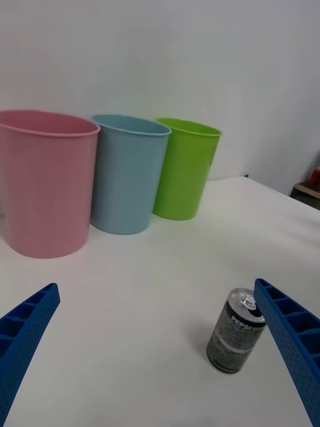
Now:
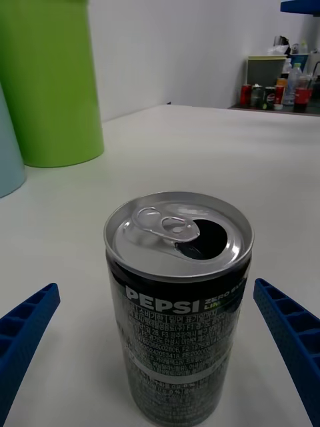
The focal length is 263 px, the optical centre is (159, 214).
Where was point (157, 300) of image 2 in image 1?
[242, 321]
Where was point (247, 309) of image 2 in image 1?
[263, 343]
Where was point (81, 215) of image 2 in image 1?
[184, 261]
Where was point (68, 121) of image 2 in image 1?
[185, 196]
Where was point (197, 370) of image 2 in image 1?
[243, 348]
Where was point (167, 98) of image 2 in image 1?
[247, 170]
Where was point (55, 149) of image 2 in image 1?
[171, 209]
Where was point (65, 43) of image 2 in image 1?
[202, 157]
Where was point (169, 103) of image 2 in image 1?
[246, 175]
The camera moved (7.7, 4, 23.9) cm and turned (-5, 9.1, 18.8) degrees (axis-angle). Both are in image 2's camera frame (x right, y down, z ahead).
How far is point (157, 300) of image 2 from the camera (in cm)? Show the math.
Same point in image 1: (242, 321)
Lens distortion: small
Corrected for the turn = (242, 321) rotated by (5, -9.1, -18.8) degrees = (221, 268)
Shift in x = 221 - 157 = 64 px
Pixels from centre = 221 - 159 = 62 px
Depth = (focal length · move right - pixels from centre · move ahead) / shift = (263 · 7.7 - 62 · 23.9) / 64 = (2025.1 - 1481.8) / 64 = 543.3 / 64 = 8.5 cm
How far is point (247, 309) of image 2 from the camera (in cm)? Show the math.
Same point in image 1: (263, 343)
Lens distortion: small
Corrected for the turn = (263, 343) rotated by (5, -9.1, -18.8) degrees = (244, 280)
Shift in y = 280 - 309 = -29 px
Pixels from centre = 280 - 214 = 66 px
Depth = (focal length · move down - pixels from centre · move ahead) / shift = (263 · 4 - 66 · 23.9) / (-29) = (1052 - 1577.4) / (-29) = -525.4 / (-29) = 18.1 cm
